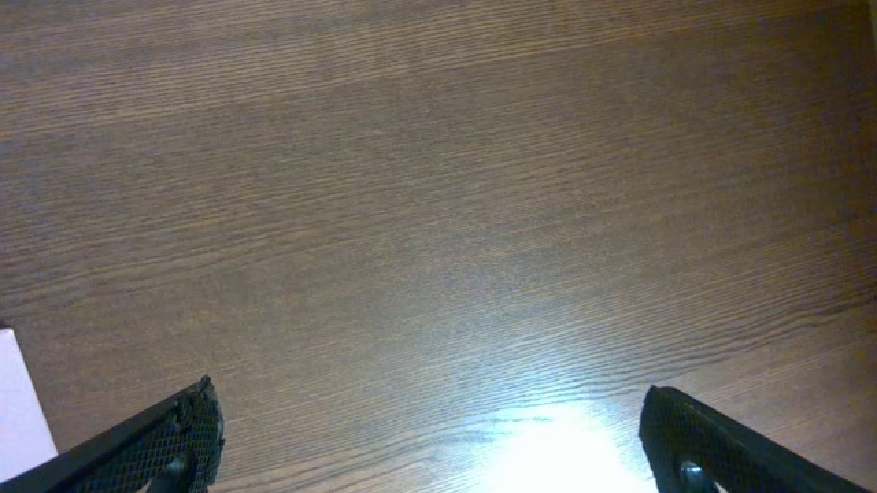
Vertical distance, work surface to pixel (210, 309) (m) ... 0.000
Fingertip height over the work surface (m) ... 0.223
